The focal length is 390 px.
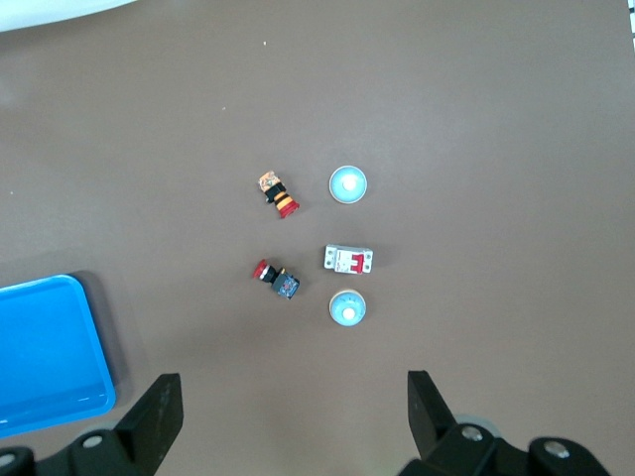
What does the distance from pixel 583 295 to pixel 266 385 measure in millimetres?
600

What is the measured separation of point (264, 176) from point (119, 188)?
26.2 centimetres

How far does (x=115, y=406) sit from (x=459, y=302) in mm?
669

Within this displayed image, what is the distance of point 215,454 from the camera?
0.728 m

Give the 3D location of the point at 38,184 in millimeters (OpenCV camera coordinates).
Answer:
(-498, -97, 672)

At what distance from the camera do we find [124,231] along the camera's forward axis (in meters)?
0.680

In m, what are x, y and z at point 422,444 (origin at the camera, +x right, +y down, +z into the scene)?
(0.034, 0.068, 0.127)

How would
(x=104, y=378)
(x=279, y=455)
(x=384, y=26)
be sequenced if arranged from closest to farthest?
(x=384, y=26), (x=104, y=378), (x=279, y=455)

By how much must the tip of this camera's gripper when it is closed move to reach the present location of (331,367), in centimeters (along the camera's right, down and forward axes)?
(3.3, 17.5, 54.1)

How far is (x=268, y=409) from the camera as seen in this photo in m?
0.716

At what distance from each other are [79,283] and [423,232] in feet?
1.980

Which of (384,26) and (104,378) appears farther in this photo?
(104,378)

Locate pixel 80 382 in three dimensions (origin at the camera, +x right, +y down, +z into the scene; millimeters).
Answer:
(-446, 267, 711)

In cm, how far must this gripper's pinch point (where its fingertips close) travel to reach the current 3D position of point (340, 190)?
49.4

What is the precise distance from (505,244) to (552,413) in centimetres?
33.6

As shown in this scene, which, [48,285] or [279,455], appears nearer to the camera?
[48,285]

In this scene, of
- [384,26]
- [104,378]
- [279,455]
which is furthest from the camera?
[279,455]

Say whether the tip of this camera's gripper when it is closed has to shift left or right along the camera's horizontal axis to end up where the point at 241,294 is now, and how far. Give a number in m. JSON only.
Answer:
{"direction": "left", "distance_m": 0.129}

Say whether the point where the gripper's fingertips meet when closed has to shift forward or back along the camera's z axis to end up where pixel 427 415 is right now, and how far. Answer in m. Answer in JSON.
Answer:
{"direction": "back", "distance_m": 0.043}

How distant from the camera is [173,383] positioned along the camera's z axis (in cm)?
14.7

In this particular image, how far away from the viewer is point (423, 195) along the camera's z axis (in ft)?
2.190

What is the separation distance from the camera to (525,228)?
672 mm

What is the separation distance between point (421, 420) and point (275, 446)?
69.1cm

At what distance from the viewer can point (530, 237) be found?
2.210 ft

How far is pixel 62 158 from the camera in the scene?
2.187ft

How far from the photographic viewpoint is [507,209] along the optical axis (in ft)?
2.193
